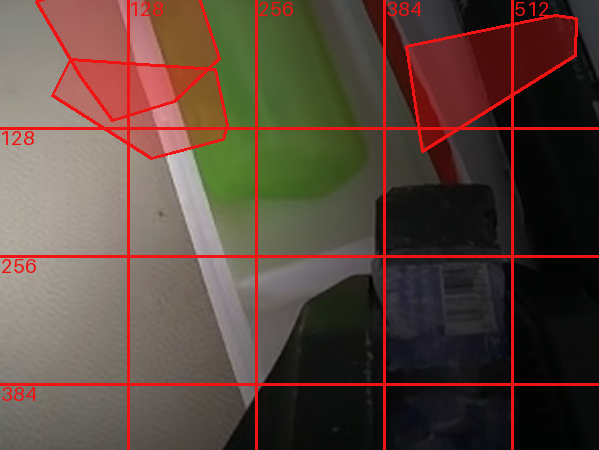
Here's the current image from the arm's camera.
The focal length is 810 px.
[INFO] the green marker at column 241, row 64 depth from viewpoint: 11.4 centimetres
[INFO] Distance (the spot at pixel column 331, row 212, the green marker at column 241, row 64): 2.5 centimetres
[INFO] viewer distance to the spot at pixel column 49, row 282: 12.1 centimetres
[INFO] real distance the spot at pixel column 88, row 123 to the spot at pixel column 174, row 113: 1.9 centimetres
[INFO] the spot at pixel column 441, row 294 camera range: 8.2 centimetres
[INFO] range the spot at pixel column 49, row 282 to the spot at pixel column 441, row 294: 6.4 centimetres
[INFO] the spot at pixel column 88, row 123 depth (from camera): 12.7 centimetres
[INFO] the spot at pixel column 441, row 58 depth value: 12.1 centimetres
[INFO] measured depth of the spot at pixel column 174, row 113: 11.6 centimetres
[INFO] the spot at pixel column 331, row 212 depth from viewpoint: 11.9 centimetres
